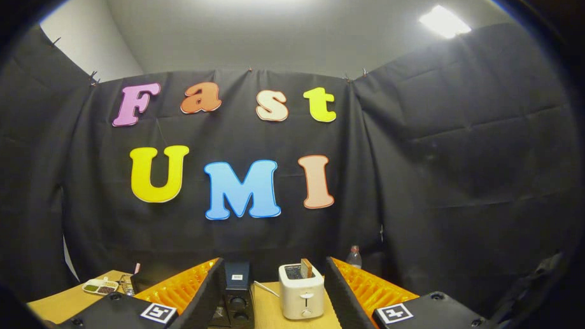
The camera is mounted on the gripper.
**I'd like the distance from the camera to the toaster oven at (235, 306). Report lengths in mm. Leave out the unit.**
362

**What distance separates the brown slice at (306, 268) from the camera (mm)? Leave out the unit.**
561

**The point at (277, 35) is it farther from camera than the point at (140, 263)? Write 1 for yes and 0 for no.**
1

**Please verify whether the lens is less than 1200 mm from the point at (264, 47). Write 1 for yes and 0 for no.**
0

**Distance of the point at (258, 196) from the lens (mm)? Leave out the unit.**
958

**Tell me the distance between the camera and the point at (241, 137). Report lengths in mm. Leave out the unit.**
1043

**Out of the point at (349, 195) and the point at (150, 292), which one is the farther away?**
point at (349, 195)

